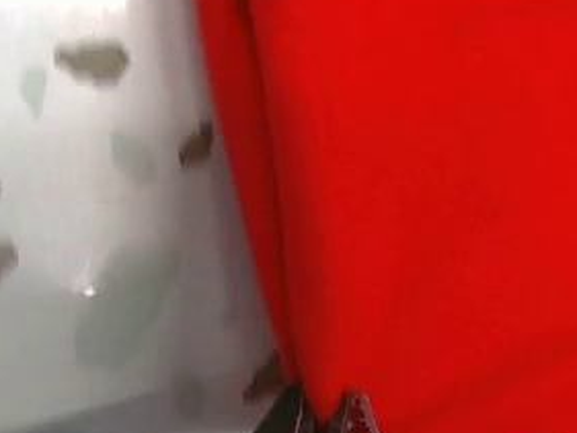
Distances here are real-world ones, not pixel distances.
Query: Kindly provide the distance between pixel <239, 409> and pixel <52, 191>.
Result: Close to 6.1 cm.
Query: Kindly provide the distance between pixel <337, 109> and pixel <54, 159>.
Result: Around 5.6 cm, point to point.
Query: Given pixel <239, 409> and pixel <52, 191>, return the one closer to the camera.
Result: Pixel <52, 191> is in front.
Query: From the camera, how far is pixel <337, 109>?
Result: About 16.5 cm from the camera.
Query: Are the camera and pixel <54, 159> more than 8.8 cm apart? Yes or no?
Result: Yes
